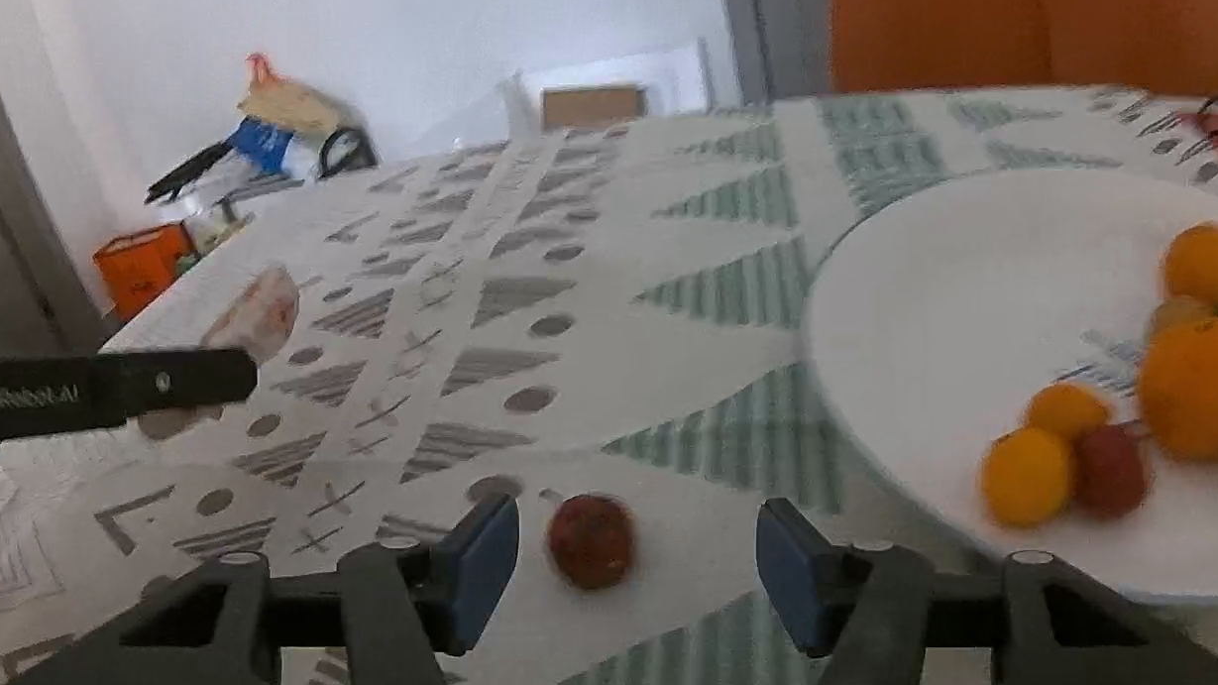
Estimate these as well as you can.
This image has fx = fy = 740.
Q: Am I right that the small red fruit is wider than 1.1 cm? (yes/no)
A: Yes.
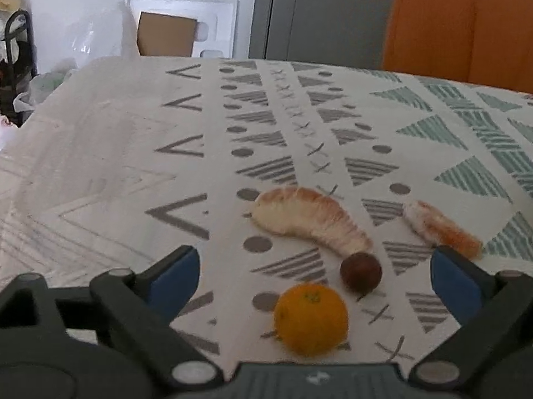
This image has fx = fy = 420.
Q: Am I right that the dark fruit is wider than 1 cm? (yes/no)
A: Yes.
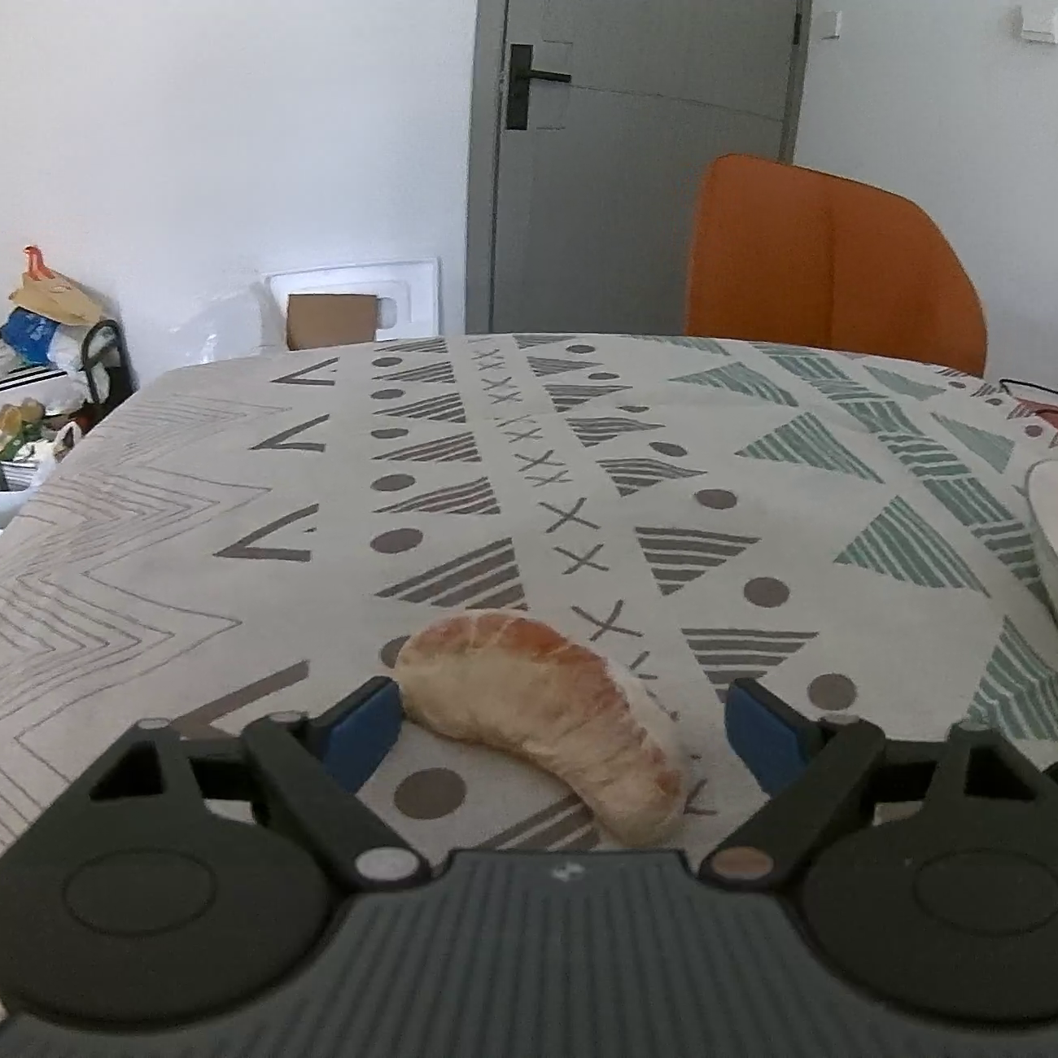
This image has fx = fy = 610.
Q: Am I right that the peeled pomelo segment is wider than 8 cm? (yes/no)
A: No.
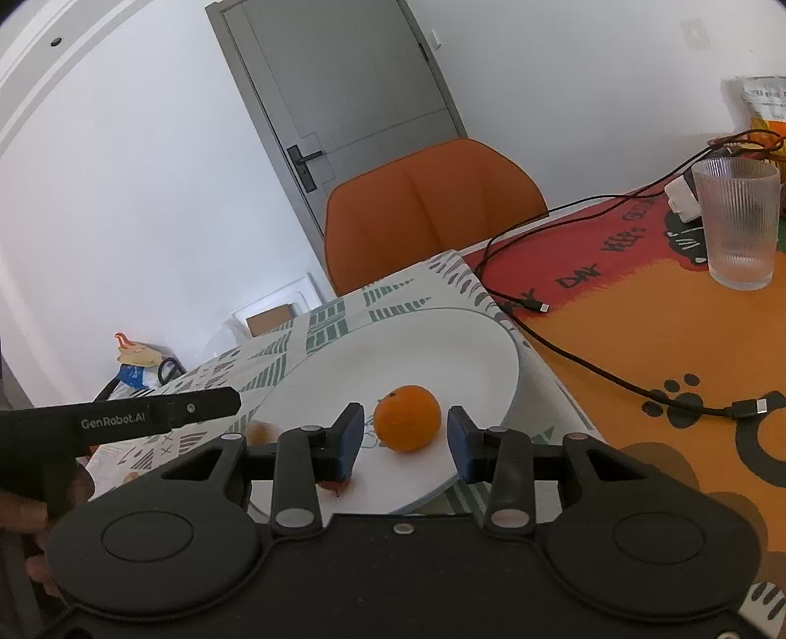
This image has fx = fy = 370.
Q: Am I right that the orange is wider than 2 cm? (yes/no)
A: Yes.
